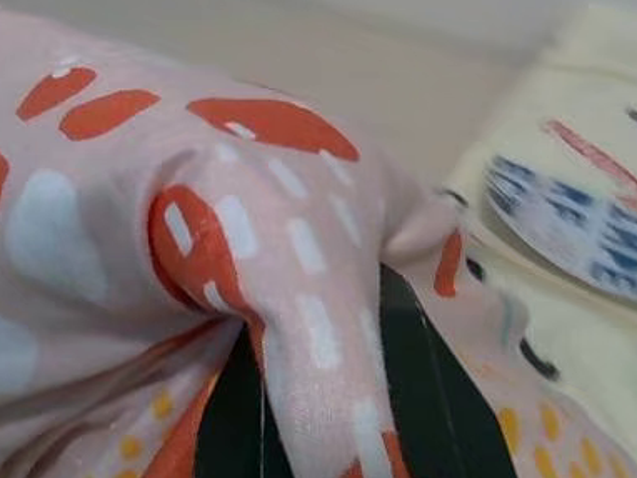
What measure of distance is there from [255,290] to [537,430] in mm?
75

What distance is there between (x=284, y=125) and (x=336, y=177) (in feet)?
0.048

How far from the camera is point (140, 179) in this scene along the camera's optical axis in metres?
0.087

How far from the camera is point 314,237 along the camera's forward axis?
74 mm

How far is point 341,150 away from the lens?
0.101 m

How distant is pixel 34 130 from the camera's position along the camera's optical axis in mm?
122

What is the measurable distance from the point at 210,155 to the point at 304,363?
3.1 cm

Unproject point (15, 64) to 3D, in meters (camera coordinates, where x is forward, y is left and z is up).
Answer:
(0.147, 0.069, 0.040)

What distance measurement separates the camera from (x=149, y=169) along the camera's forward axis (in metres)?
0.087

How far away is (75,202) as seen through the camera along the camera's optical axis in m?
0.101

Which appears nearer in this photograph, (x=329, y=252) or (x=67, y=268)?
(x=329, y=252)

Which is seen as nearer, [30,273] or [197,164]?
[197,164]

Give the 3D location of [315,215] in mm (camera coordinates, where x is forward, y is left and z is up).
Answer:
(77, 0, 3)

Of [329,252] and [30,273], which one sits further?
[30,273]

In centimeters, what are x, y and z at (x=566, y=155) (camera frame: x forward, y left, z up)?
(71.8, -25.6, 8.8)

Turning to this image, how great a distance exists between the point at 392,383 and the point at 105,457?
73 millimetres

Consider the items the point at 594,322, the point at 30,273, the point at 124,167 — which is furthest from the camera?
the point at 594,322

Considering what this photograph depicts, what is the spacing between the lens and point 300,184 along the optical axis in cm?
8.1

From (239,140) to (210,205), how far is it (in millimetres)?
15

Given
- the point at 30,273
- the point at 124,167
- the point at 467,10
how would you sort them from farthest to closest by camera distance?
the point at 467,10 > the point at 30,273 > the point at 124,167

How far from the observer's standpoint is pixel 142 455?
0.114 metres

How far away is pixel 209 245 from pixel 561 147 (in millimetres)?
712

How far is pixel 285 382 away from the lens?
0.221 ft
